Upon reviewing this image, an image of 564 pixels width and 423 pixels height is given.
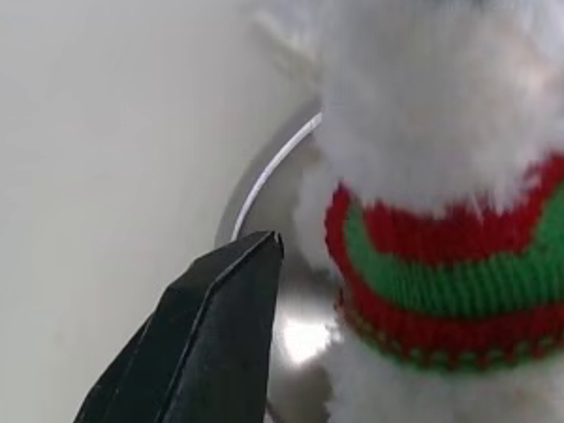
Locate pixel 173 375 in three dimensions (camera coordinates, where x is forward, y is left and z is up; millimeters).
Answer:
(73, 10, -16)

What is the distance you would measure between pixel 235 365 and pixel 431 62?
0.213 ft

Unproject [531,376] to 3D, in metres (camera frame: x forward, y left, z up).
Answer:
(0.139, -0.048, -0.032)

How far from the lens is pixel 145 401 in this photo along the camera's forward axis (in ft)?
0.233

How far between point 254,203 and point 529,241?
9.7 cm

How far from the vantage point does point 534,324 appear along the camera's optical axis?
0.137 m

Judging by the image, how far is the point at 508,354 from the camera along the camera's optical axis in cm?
14.0

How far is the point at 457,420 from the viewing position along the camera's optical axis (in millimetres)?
147

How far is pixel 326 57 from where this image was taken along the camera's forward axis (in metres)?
0.139

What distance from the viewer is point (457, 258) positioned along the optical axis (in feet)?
0.456

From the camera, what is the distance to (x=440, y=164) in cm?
13.1

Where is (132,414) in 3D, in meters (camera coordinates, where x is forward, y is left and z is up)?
(0.070, 0.013, -0.018)

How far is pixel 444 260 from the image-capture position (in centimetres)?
14.0

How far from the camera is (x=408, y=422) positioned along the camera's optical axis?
0.154m
